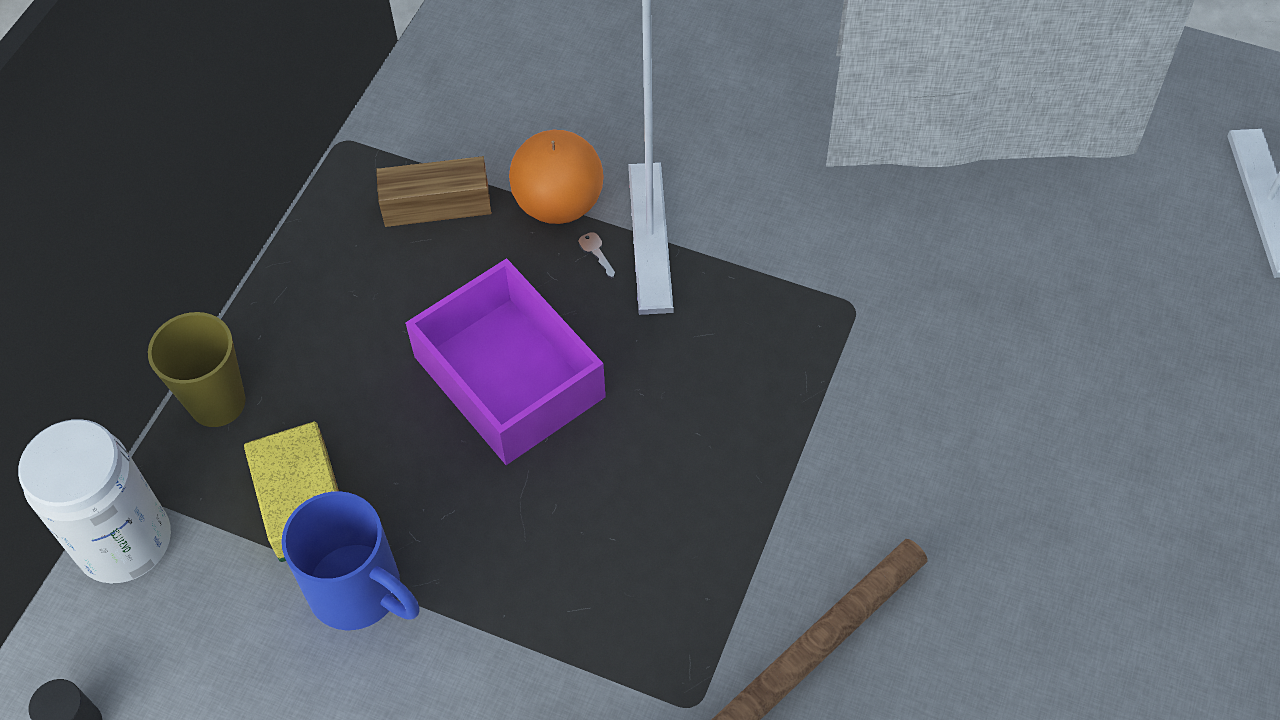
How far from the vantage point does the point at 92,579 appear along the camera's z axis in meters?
1.23

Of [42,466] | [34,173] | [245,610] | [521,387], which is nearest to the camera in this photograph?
[42,466]

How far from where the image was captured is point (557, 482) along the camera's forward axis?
126.6 cm

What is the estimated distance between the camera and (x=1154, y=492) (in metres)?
1.25

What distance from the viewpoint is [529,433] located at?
4.139ft

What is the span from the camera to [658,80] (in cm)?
148.9

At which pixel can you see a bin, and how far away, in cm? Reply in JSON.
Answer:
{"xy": [507, 360], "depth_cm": 132.4}

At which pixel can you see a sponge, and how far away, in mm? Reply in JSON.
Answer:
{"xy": [288, 475], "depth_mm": 1227}

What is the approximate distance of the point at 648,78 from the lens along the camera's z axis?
1.20 m

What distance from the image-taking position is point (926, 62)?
3.930 feet

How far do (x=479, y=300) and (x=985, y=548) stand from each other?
467 mm

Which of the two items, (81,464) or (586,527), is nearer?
(81,464)

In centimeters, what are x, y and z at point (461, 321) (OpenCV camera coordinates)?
(-15.3, -3.3, 132.9)

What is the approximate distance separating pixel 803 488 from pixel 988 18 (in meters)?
0.39

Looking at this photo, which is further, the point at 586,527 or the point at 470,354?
the point at 470,354

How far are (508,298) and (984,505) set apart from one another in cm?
44.0

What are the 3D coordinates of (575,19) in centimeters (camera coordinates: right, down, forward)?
(-6.4, -33.6, 153.2)

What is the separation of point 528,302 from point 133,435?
64.9cm

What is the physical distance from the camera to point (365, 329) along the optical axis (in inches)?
52.98
